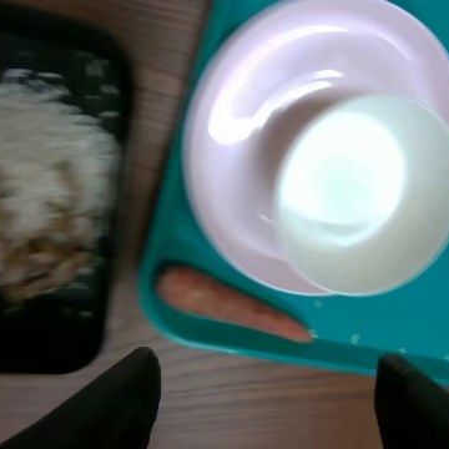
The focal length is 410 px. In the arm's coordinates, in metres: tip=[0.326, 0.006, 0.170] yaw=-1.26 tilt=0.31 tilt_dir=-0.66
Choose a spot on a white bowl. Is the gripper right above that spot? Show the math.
White bowl: at (369, 201)
Where the gripper would land: (199, 210)
Offset right in the picture ≈ 0.117 m
Offset up in the picture ≈ -0.002 m
Picture right, in the arm's axes = (cos(yaw), sin(yaw)) = (cos(-1.26), sin(-1.26)) = (0.306, -0.952)
Picture up, in the arm's axes = (-sin(yaw), cos(yaw)) = (0.952, 0.306)
Move = offset right * picture right + offset up * picture up = 0.117 * (0.306, -0.952) + (-0.002) * (0.952, 0.306) = (0.034, -0.112) m
New position = tip + move = (0.326, 0.006) + (0.034, -0.112) = (0.360, -0.106) m
Distance to move = sqrt(0.034^2 + (-0.112)^2) = 0.117 m
Lined up (within 0.02 m)? 0.117 >= 0.02, so no
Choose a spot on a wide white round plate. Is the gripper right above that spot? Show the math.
Wide white round plate: at (319, 51)
Where the gripper would land: (199, 210)
Offset right in the picture ≈ 0.075 m
Offset up in the picture ≈ 0.093 m
Picture right, in the arm's axes = (cos(yaw), sin(yaw)) = (cos(-1.26), sin(-1.26)) = (0.306, -0.952)
Picture up, in the arm's axes = (-sin(yaw), cos(yaw)) = (0.952, 0.306)
Move = offset right * picture right + offset up * picture up = 0.075 * (0.306, -0.952) + 0.093 * (0.952, 0.306) = (0.111, -0.043) m
New position = tip + move = (0.326, 0.006) + (0.111, -0.043) = (0.437, -0.037) m
Distance to move = sqrt(0.111^2 + (-0.043)^2) = 0.119 m
Lined up (within 0.02 m)? 0.119 >= 0.02, so no
